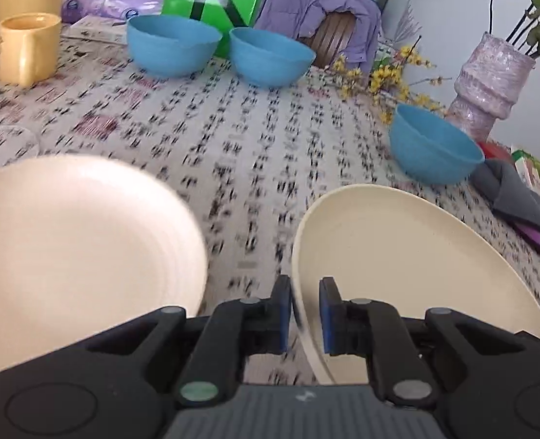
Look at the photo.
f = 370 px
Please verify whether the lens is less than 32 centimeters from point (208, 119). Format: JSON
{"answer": false}
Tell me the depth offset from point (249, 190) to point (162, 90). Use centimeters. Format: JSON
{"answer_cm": 10.9}
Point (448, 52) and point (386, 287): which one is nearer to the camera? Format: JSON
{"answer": "point (386, 287)"}
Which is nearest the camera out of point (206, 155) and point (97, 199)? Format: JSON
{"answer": "point (97, 199)"}
